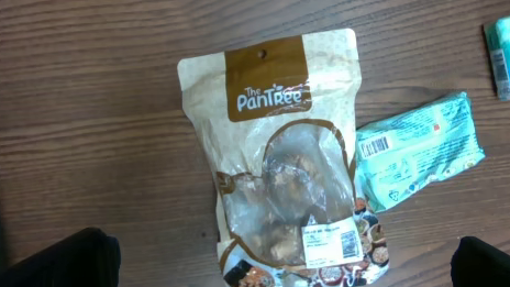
**Question:** Which half of the frame is the worse place to drop a tool that must not touch the packet at [418, 146], left or right?
**Answer:** Right.

**Question:** Would the packet at [418, 146] appear on the left or right if this photo were shown mirrored?
**Answer:** Left.

**Question:** Cropping slivers off the image's lower edge, which object is lost sooner, the packet at [418, 146] or the snack pouch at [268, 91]?
**Answer:** The packet.

